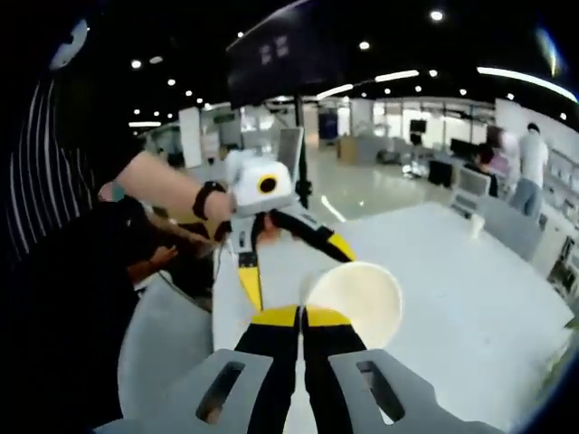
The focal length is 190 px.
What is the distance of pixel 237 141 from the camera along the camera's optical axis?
17.785 ft

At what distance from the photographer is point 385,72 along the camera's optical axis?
10.364 feet

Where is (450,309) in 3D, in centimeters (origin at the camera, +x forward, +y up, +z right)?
(34.4, -23.4, 39.5)

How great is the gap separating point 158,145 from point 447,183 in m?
7.911

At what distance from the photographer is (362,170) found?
4.630 meters

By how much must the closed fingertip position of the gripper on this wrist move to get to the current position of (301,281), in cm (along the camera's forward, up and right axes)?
(38.2, -11.4, -0.3)

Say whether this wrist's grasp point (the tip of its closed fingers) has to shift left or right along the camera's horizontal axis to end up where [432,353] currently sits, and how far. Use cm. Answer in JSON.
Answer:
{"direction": "right", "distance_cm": 27.5}

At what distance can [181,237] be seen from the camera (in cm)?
90.2

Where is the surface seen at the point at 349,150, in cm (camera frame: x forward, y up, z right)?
(486.0, 189.2, 138.2)

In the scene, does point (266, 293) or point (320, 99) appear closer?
point (266, 293)

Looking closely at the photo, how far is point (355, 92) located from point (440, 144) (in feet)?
9.269

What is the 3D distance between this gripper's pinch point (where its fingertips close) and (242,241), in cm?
12.2

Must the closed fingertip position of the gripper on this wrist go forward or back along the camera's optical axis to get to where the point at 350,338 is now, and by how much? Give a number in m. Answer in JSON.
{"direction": "back", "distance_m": 0.053}

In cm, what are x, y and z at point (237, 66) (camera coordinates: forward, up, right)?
(59.0, 65.3, -26.0)

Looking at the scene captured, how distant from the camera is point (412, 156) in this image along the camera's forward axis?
14.172 feet

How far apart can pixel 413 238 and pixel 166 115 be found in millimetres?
6721

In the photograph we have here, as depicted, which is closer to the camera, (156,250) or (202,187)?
(202,187)

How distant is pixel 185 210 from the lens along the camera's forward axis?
0.320 meters

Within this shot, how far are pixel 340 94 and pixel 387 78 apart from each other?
5.702ft

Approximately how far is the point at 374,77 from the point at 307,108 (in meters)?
2.270

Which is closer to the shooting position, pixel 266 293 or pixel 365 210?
pixel 266 293

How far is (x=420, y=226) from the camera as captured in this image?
28.01 inches

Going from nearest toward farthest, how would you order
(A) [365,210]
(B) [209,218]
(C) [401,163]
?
(B) [209,218] < (A) [365,210] < (C) [401,163]

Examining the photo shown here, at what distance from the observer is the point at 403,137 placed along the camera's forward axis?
14.210 ft

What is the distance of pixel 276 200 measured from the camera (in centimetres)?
25.0

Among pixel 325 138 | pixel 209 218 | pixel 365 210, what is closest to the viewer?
pixel 209 218

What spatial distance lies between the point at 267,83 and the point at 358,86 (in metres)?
5.511
